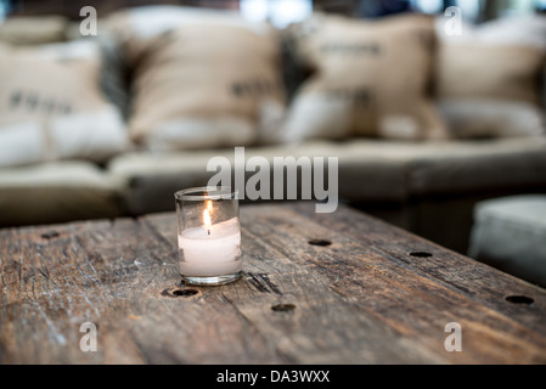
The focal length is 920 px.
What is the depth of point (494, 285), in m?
0.601
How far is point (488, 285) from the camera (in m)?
0.601
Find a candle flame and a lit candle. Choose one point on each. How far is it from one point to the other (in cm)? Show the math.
Candle flame: pixel (208, 216), depth ~ 62.2 cm
Lit candle: pixel (210, 247), depth ~ 61.3 cm
Gap across the image ~ 2.0 cm
Depth gap = 62.2 - 61.3 = 0.9 cm
Distance = sqrt(gap across the image**2 + depth gap**2) = sqrt(2.0**2 + 0.9**2) = 2.2 cm
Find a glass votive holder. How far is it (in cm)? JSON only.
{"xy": [208, 235], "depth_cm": 61.9}
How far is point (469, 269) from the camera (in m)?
0.628
